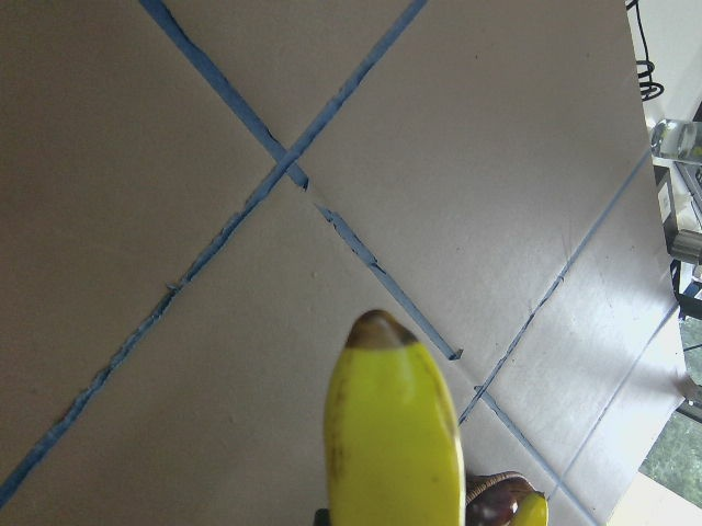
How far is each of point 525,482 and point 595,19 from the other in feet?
1.808

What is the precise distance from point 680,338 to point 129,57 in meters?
1.168

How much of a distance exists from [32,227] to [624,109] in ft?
2.029

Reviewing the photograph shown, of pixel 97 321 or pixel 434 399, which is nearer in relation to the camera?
pixel 434 399

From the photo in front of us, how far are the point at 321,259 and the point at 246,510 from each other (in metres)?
0.222

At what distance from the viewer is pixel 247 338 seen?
371 millimetres

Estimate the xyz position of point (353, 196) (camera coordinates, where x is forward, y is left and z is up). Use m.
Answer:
(0.390, -0.002, 0.053)

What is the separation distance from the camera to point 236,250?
0.342 metres

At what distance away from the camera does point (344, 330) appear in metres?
0.430

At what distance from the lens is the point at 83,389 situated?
307 millimetres

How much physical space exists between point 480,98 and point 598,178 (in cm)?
25.9

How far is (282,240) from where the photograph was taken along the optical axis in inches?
14.26

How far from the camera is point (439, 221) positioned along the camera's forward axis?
0.462 m

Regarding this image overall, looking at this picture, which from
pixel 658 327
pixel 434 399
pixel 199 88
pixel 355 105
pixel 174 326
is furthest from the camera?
pixel 658 327

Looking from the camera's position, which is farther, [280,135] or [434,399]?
[280,135]

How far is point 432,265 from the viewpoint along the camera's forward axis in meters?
0.476

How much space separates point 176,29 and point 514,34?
30.0 cm

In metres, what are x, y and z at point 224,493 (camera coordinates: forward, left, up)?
(0.404, 0.101, -0.181)

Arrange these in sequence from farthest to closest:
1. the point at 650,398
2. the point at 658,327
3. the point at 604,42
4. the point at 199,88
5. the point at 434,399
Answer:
the point at 650,398 → the point at 658,327 → the point at 604,42 → the point at 199,88 → the point at 434,399

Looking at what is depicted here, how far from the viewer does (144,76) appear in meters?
0.273

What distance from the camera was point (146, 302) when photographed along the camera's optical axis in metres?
0.315

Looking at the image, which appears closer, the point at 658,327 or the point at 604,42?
the point at 604,42

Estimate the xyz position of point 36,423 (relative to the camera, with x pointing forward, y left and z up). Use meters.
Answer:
(0.296, 0.184, -0.092)
